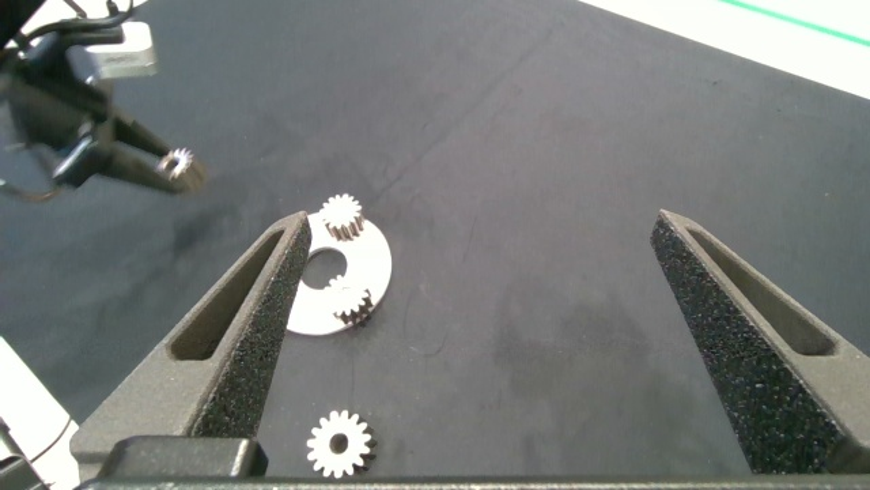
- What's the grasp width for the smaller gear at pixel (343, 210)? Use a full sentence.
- The smaller gear at pixel (343, 210) is approximately 3.6 cm in width.
